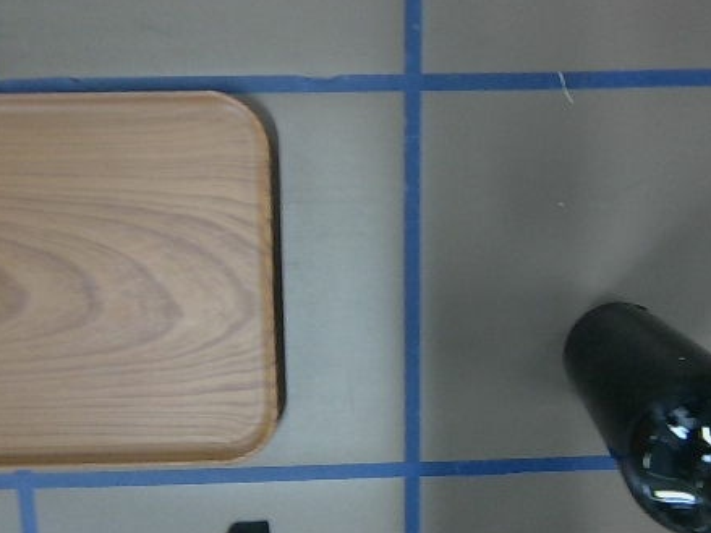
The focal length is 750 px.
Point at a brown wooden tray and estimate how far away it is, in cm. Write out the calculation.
Location: (96, 326)
Edges: (92, 94), (97, 461)
Size in the image = √((97 - 92)² + (461 - 94)²) = 367 px
True size ≈ 22.4 cm
Depth = focal length · true size / size in the image = 750 · 22.4 / 367 = 45.8 cm
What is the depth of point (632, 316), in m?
0.429
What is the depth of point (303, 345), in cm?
46.0
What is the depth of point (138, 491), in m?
0.474
